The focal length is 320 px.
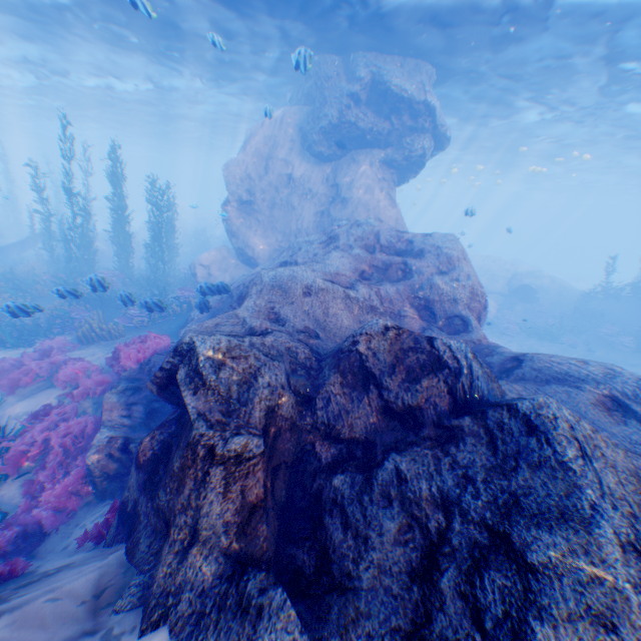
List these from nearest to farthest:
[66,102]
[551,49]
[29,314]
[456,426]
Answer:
1. [456,426]
2. [29,314]
3. [551,49]
4. [66,102]

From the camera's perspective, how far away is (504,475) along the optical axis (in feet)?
9.88

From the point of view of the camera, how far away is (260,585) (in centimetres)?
261

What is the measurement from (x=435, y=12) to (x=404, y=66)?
349 cm

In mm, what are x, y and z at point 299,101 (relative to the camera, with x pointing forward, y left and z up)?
(17359, 1112, 11853)

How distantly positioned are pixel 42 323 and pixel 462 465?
1711cm

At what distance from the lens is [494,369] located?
272 inches

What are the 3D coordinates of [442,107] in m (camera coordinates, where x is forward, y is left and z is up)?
(20.58, -7.81, 13.67)

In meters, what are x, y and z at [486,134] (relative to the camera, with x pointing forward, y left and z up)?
(25.53, -13.20, 14.80)

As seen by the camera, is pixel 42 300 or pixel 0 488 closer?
pixel 0 488

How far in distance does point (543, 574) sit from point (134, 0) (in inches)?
463

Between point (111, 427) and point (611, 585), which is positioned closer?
point (611, 585)

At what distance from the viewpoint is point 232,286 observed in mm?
12336

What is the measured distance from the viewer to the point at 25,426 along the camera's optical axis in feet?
23.8

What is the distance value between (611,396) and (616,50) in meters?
15.7

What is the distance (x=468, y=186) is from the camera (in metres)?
59.4

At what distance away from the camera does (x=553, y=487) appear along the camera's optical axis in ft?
8.98

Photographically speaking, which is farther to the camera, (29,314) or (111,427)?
(29,314)

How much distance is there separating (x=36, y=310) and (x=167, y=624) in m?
9.41

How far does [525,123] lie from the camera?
869 inches

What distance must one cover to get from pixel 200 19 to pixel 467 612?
19.2 m

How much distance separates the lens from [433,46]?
13602 mm

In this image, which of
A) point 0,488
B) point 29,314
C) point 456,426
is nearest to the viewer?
point 456,426
